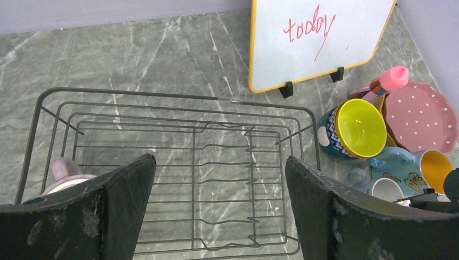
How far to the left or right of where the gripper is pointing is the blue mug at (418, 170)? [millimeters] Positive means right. +348
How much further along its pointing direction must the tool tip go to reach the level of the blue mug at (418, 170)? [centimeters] 13.3
